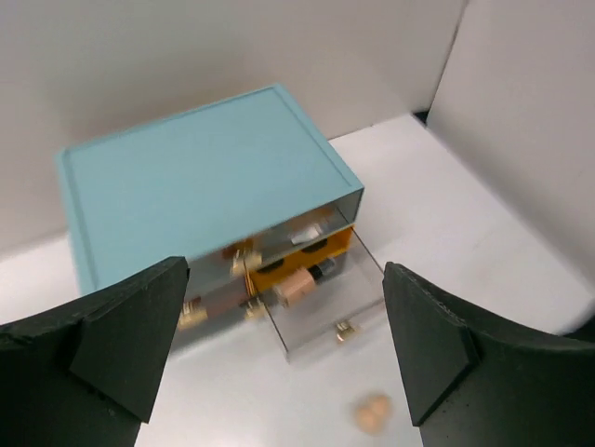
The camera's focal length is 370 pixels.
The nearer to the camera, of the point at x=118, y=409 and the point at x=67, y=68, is the point at x=118, y=409.
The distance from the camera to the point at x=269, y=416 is 50.8 cm.
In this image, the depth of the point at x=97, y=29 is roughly 45.1 cm.
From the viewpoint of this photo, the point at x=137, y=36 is 47.9 cm away.
